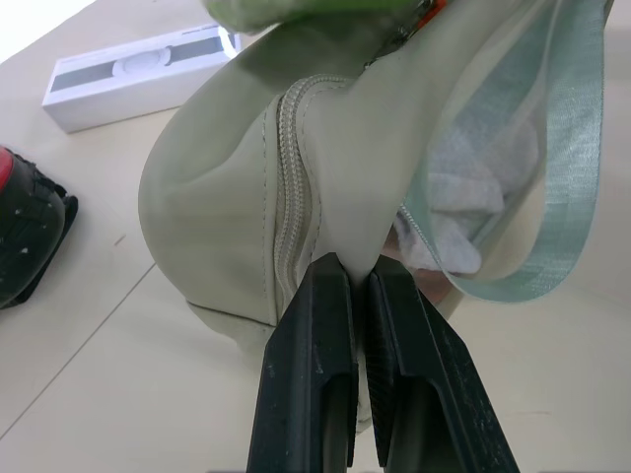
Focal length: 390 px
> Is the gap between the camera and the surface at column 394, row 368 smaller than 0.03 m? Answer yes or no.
No.
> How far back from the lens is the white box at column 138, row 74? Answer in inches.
13.9 in from the camera.
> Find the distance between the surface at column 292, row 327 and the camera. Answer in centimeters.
6.9 cm from the camera.
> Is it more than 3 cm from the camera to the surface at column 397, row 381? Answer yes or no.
Yes.
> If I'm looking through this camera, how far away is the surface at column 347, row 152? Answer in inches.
3.5 in from the camera.
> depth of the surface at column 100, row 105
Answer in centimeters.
Depth: 36.0 cm.
